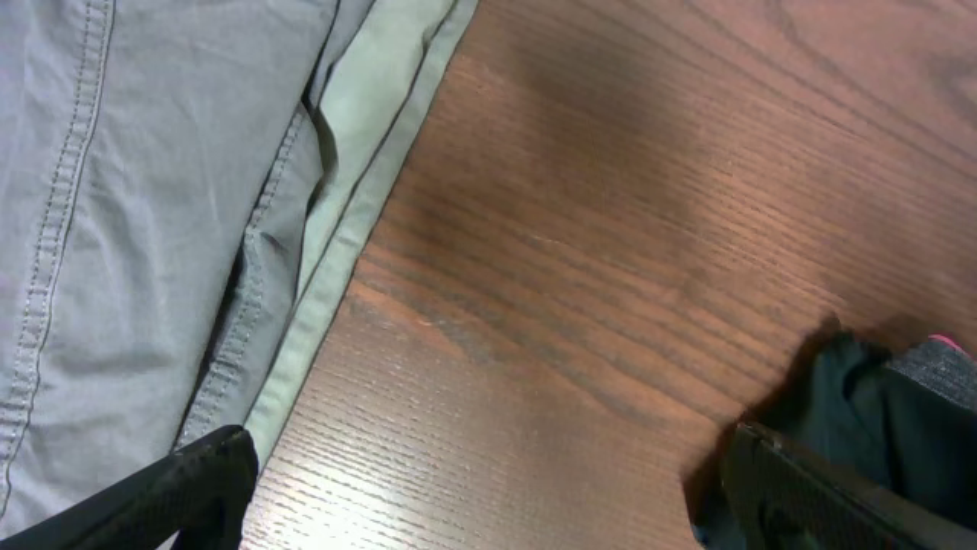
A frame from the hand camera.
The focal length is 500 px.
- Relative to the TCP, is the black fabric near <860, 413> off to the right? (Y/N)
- Y
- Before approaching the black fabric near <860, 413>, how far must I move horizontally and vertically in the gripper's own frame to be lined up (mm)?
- Move the gripper 187 mm right and 100 mm down.
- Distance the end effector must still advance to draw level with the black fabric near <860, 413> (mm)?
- Still 122 mm.
